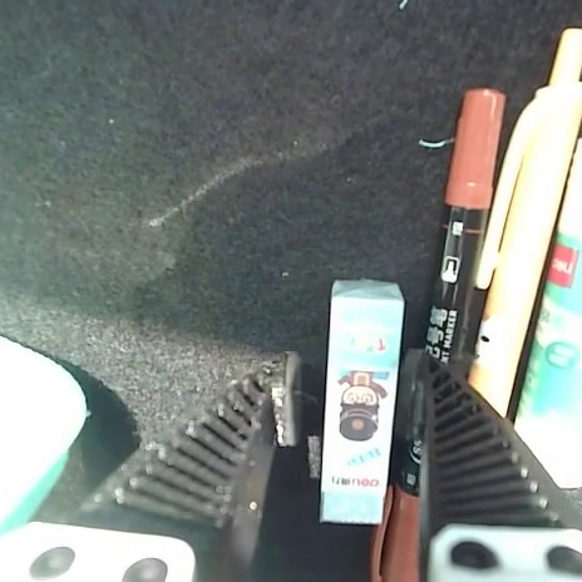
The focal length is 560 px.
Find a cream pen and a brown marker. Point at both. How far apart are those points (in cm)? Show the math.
Cream pen: at (537, 227), depth ≈ 13.4 cm
Brown marker: at (467, 205), depth ≈ 13.1 cm
Offset across the image ≈ 1.8 cm
Depth offset = 13.4 - 13.1 = 0.3 cm
Straight-line distance = √(offset across the image² + depth offset²) = √(1.8² + 0.3²) = 1.8 cm
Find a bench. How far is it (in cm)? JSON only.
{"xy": [109, 141], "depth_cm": 13.4}
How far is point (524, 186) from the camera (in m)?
0.13
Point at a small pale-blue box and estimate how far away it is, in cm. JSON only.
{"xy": [361, 354], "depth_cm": 12.8}
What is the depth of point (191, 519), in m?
0.09
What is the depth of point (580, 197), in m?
0.13
